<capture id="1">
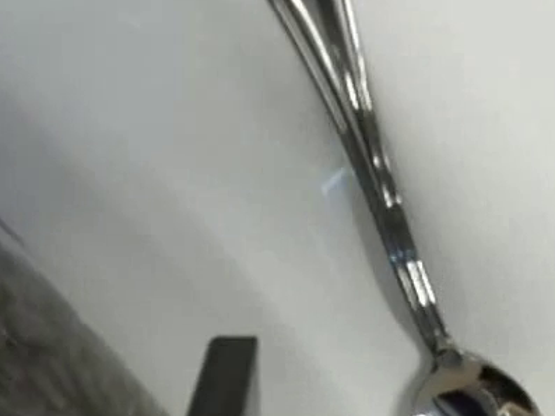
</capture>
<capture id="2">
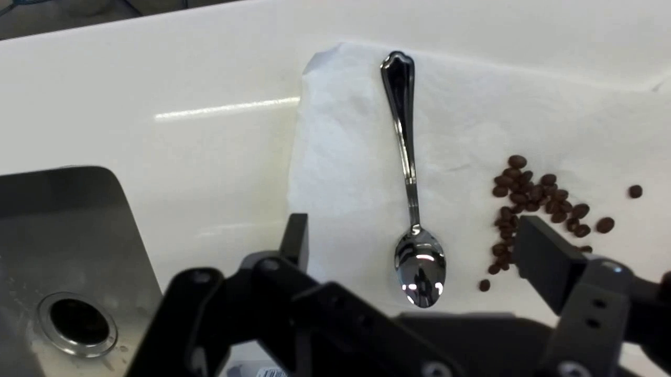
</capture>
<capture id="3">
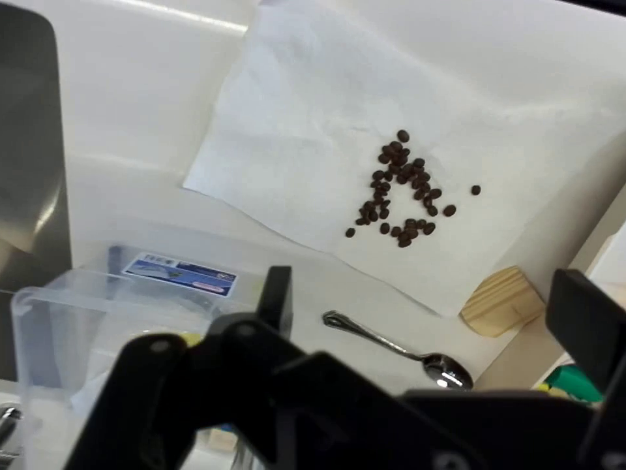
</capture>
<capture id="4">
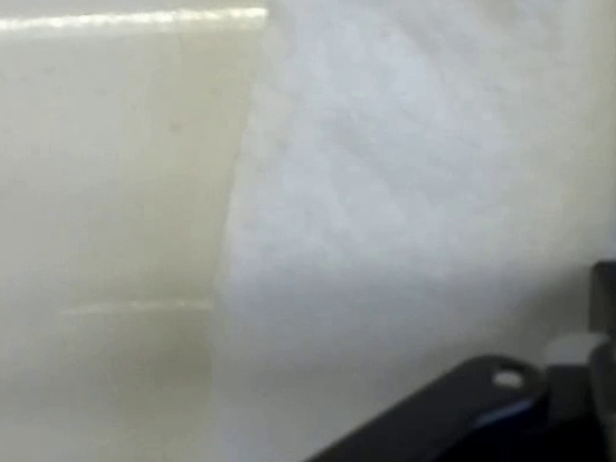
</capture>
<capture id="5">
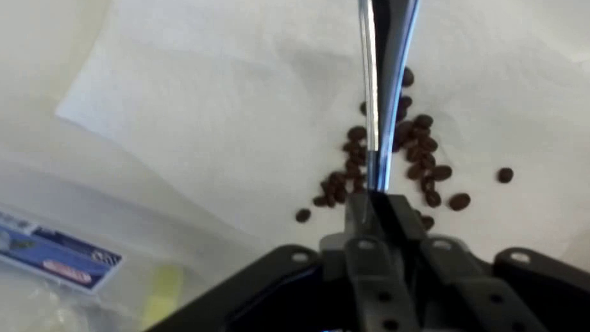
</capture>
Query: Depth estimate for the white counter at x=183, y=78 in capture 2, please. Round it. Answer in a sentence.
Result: The depth of the white counter at x=183, y=78 in capture 2 is 24 centimetres.
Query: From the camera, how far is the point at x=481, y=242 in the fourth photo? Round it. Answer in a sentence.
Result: Looking through the camera, the point at x=481, y=242 in the fourth photo is about 16 centimetres away.
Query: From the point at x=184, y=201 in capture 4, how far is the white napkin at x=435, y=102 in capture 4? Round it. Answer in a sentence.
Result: The white napkin at x=435, y=102 in capture 4 lies at a distance from the point at x=184, y=201 in capture 4 of about 5 centimetres.
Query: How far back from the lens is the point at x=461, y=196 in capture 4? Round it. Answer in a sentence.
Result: In camera coordinates, the point at x=461, y=196 in capture 4 has a depth of 16 centimetres.
